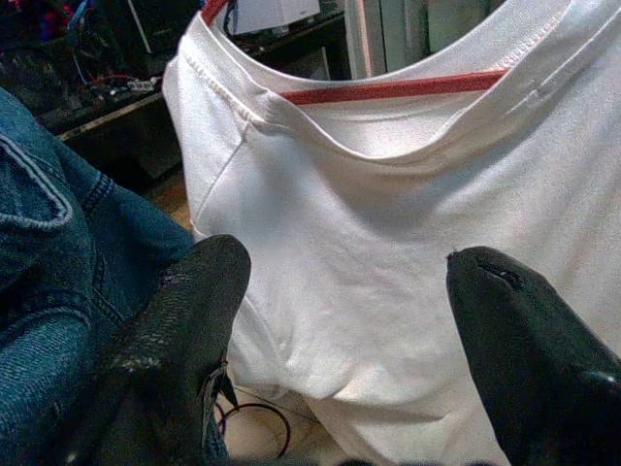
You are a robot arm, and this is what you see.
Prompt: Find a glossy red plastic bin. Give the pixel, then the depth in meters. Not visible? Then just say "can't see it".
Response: can't see it

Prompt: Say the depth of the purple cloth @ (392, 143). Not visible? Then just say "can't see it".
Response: can't see it

Prompt: Depth to the shirt @ (388, 223), please. Not visible? Then just say "can't see it".
Response: The shirt @ (388, 223) sits about 0.254 m away.

